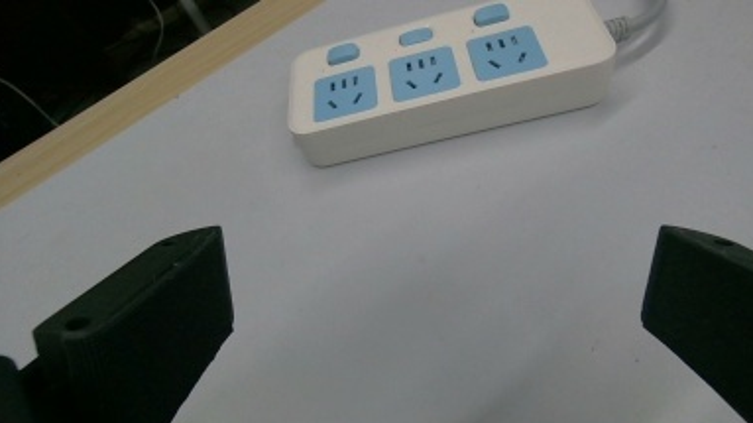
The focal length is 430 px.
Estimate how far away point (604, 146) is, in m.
0.208
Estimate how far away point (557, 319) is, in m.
0.171
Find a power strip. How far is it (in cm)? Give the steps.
Pixel: (451, 75)
Edge pixels: (290, 111), (610, 38)
Size in the image = √((610 - 290)² + (111 - 38)²) = 328 px
Physical size ≈ 16.4 cm
Distance = focal length × physical size / size in the image = 430 × 16.4 / 328 = 21.5 cm
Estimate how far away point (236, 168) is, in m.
0.255
